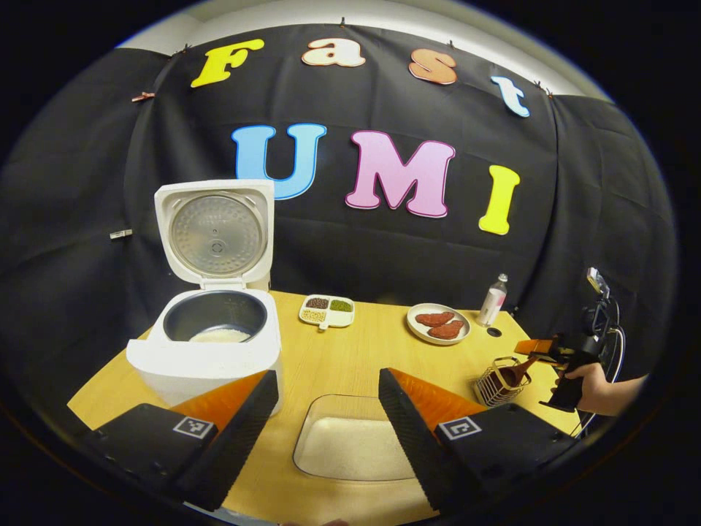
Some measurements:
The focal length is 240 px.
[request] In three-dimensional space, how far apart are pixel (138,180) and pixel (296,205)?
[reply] 694 millimetres
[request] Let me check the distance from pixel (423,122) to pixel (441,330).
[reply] 748 millimetres
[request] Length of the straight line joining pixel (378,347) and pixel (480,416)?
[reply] 513 millimetres
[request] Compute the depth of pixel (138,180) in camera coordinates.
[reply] 581 millimetres
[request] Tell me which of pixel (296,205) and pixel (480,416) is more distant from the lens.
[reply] pixel (296,205)
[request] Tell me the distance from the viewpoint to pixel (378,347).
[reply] 553 millimetres
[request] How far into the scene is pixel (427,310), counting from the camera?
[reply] 724 millimetres
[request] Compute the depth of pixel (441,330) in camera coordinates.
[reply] 615 millimetres
